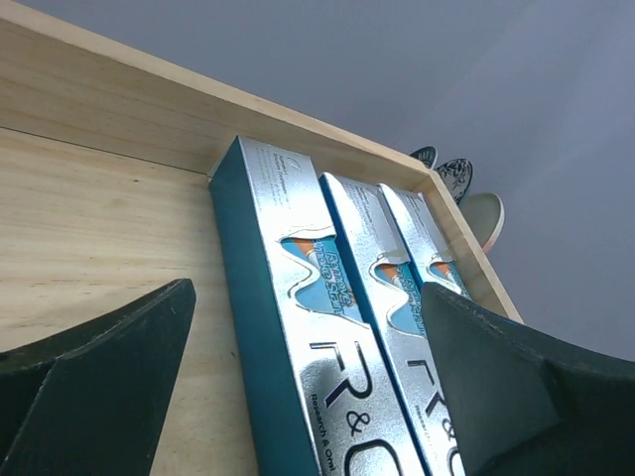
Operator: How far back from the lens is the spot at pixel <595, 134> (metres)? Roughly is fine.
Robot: around 0.63 metres
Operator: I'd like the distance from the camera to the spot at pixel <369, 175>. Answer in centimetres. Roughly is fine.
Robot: around 26 centimetres
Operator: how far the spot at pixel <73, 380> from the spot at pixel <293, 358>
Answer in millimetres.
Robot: around 74 millimetres
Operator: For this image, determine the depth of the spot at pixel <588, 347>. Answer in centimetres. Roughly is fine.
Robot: around 68 centimetres
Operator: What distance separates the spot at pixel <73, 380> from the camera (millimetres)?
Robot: around 76 millimetres
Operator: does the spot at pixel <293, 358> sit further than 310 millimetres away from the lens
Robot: no
